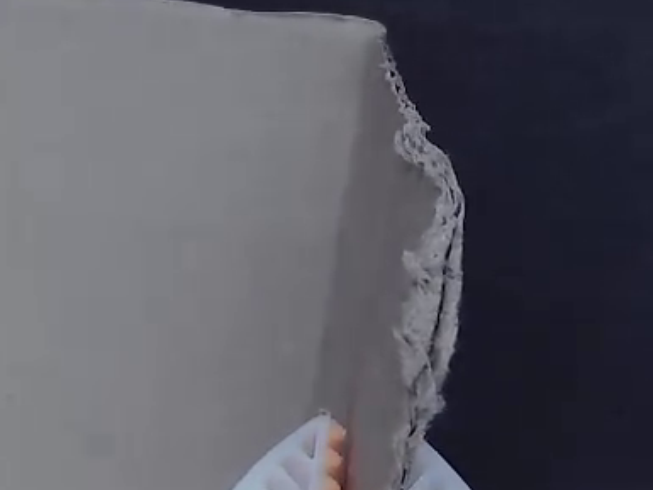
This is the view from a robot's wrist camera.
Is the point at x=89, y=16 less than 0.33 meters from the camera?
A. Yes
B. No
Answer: A
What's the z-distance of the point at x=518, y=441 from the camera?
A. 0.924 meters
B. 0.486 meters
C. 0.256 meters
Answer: C
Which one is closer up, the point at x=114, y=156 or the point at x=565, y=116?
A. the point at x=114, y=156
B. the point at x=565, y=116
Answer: A
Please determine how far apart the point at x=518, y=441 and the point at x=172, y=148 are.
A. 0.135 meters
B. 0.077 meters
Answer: A
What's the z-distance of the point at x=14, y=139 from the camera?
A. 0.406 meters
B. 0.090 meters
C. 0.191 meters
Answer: C
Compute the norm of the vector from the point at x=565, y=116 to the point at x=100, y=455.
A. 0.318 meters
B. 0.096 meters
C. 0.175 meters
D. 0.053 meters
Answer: C
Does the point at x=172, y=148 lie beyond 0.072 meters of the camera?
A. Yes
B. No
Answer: A
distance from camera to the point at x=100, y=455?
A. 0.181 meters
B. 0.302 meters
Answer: A
